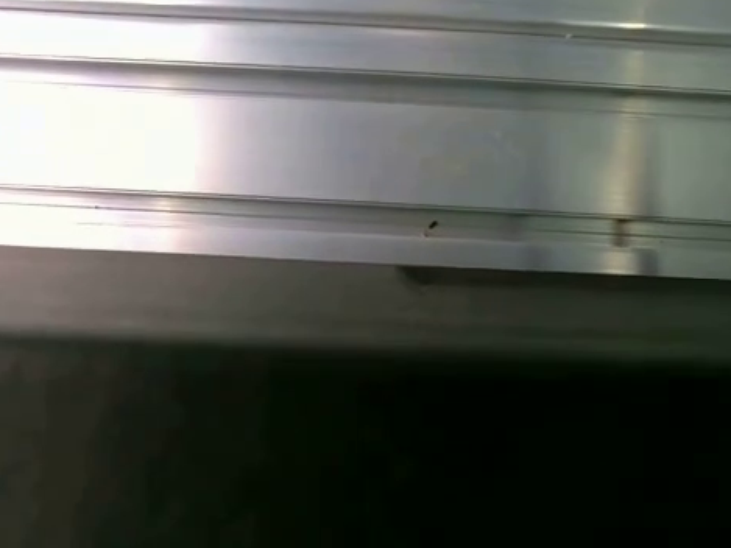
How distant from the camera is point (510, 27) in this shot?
18.0 centimetres

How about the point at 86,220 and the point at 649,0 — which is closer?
the point at 649,0

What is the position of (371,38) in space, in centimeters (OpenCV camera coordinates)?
(0.2, -7.1, 18.4)

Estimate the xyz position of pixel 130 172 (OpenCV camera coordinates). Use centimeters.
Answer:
(-7.3, -3.2, 19.3)

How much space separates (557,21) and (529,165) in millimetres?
43

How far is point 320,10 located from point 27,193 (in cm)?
10.9

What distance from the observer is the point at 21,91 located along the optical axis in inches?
7.45

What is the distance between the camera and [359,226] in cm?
19.2

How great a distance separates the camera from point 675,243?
187 millimetres

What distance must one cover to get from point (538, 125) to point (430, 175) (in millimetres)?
36

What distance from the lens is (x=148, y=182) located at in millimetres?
194

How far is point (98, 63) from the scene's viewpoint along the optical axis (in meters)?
0.188

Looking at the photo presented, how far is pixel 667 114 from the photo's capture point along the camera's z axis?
184 millimetres

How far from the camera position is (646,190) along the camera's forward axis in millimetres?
187

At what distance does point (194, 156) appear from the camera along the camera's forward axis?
0.192 m

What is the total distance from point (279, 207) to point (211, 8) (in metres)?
0.062

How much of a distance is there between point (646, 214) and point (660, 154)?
19 mm

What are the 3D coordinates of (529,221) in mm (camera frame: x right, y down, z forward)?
(51, -16, 190)

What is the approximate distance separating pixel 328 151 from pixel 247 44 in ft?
0.131
